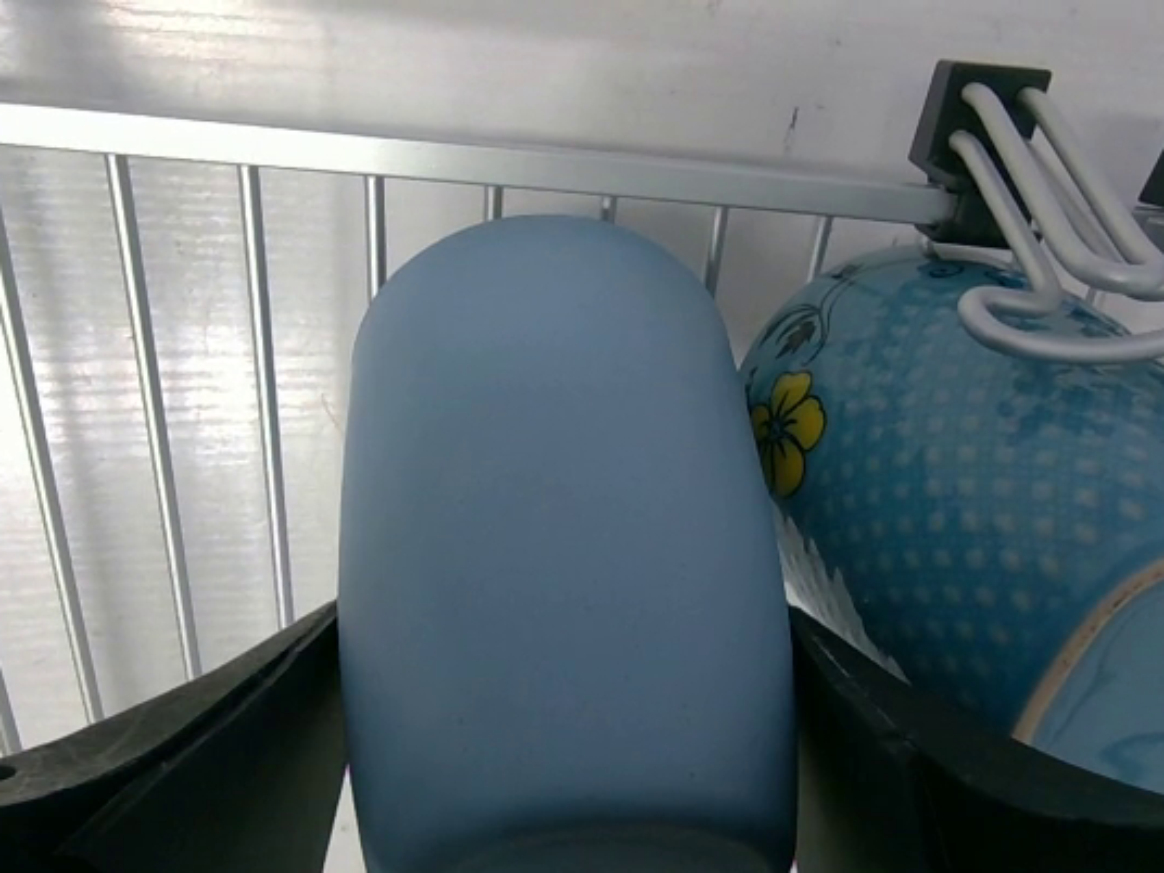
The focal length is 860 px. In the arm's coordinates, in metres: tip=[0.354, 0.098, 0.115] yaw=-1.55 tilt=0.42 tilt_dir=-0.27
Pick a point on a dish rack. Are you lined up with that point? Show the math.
Dish rack: pixel (209, 135)
Where the gripper would land: (562, 622)
Error right in the picture ≈ -0.053 m
Error up in the picture ≈ 0.077 m
Picture right, in the arm's axes = (cos(yaw), sin(yaw)) = (cos(-1.55), sin(-1.55)) = (0.021, -1.000)
Picture up, in the arm's axes = (-sin(yaw), cos(yaw)) = (1.000, 0.021)
Move = error right · picture right + error up · picture up = -0.053 · (0.021, -1.000) + 0.077 · (1.000, 0.021) = (0.076, 0.055) m
Goal = tip + move = (0.354, 0.098) + (0.076, 0.055) = (0.430, 0.153) m
Length of the move = √(0.076² + 0.055²) = 0.094 m
Lined up (within 0.02 m)? 0.094 ≥ 0.02, so no
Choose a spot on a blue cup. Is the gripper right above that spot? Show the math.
Blue cup: pixel (565, 500)
Where the gripper would land: (562, 622)
Error right in the picture ≈ -0.001 m
Error up in the picture ≈ 0.037 m
Picture right, in the arm's axes = (cos(yaw), sin(yaw)) = (cos(-1.55), sin(-1.55)) = (0.021, -1.000)
Picture up, in the arm's axes = (-sin(yaw), cos(yaw)) = (1.000, 0.021)
Move = error right · picture right + error up · picture up = -0.001 · (0.021, -1.000) + 0.037 · (1.000, 0.021) = (0.037, 0.002) m
Goal = tip + move = (0.354, 0.098) + (0.037, 0.002) = (0.391, 0.100) m
Length of the move = √(0.037² + 0.002²) = 0.037 m
Lined up (within 0.02 m)? 0.037 ≥ 0.02, so no
